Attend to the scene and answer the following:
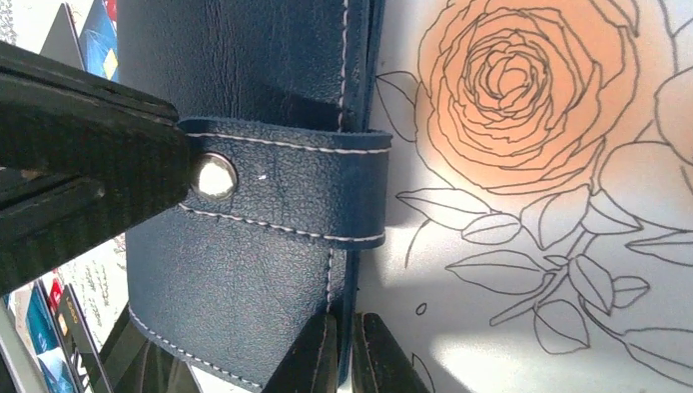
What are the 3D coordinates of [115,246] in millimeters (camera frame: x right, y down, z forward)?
(-97, 21, 179)

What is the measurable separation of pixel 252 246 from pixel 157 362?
0.10 metres

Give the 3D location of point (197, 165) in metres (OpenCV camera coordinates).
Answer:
(-0.028, -0.006, 0.081)

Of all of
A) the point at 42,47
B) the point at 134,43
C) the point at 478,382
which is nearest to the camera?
the point at 478,382

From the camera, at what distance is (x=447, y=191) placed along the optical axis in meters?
0.08

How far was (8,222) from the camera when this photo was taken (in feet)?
0.22

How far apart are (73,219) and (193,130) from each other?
0.03 metres

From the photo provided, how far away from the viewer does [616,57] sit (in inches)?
2.44

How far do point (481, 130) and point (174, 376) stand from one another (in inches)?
5.68

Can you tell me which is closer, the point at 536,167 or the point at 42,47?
the point at 536,167

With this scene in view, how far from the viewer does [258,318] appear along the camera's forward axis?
102 mm

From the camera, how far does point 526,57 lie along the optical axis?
7.0 cm

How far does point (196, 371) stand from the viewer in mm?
149

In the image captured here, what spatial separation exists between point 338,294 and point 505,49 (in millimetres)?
57

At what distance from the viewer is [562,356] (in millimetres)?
72

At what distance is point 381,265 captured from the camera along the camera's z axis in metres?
0.09

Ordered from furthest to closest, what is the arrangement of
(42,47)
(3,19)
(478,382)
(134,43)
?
(3,19) → (42,47) → (134,43) → (478,382)

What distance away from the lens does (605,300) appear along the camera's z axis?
2.65 inches

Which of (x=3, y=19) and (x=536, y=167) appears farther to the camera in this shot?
(x=3, y=19)

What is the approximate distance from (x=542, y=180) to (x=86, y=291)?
0.21 meters

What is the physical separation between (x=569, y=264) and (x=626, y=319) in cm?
1.1

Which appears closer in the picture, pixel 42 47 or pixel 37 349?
pixel 42 47

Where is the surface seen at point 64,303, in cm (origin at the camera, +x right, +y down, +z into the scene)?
(-15.0, 5.7, 22.7)
